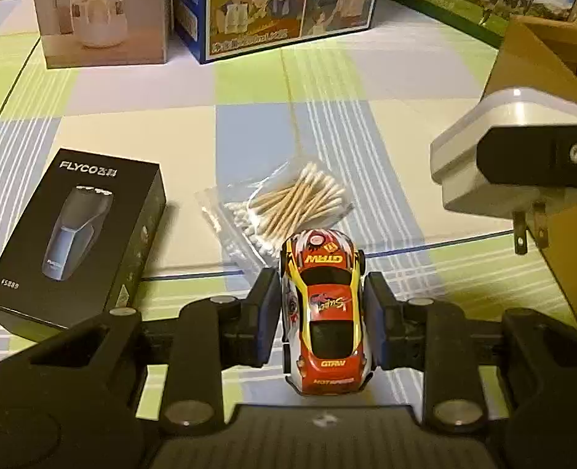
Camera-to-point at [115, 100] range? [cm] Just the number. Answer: 39.4
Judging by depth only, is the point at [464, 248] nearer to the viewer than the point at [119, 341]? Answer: Nope
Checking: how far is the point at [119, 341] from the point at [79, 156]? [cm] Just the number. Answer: 24.0
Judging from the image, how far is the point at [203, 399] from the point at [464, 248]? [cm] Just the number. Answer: 29.7
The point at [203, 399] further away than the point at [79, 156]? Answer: Nope
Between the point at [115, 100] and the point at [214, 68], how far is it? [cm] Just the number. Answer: 10.6
